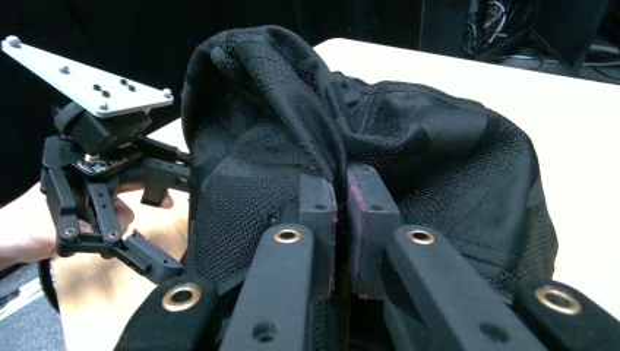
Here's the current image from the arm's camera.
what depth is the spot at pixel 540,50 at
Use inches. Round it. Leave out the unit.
66
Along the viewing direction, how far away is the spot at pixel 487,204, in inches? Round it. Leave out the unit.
4
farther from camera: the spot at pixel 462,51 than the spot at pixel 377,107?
yes
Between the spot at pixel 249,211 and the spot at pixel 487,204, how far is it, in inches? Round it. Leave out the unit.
3
